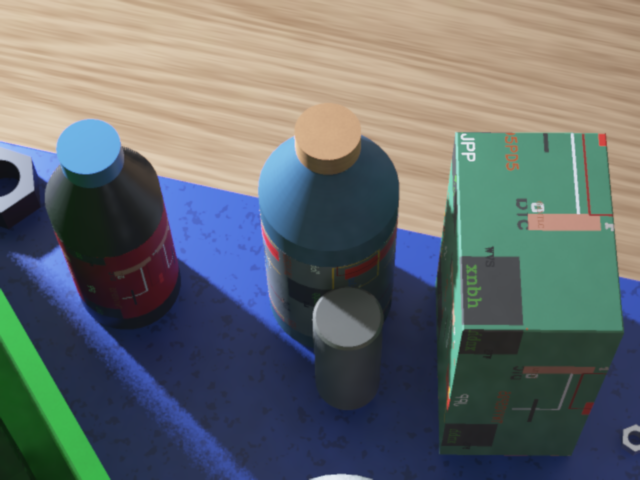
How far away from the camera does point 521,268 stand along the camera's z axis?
2.008ft

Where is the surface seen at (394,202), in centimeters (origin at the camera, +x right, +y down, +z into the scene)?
(3.5, -1.8, 67.3)

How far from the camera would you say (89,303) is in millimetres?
759

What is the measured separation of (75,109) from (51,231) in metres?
0.799

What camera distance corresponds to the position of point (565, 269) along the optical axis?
24.07 inches

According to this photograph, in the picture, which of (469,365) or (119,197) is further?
(119,197)

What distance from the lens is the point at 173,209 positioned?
81.0cm

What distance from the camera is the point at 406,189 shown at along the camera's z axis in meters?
1.527

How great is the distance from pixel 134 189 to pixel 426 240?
7.54 inches

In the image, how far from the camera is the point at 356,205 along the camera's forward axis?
655mm

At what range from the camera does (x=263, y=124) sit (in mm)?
1568

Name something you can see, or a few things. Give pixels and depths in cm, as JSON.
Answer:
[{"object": "nut", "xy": [625, 441], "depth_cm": 73.4}, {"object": "cylinder", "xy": [347, 347], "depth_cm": 67.9}]

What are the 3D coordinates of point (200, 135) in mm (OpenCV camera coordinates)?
(-132, -115, 1563)

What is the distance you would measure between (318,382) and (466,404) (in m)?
0.097

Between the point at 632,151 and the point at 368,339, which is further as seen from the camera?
the point at 632,151

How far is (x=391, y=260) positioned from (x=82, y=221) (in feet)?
0.512

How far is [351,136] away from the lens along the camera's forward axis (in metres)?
0.633
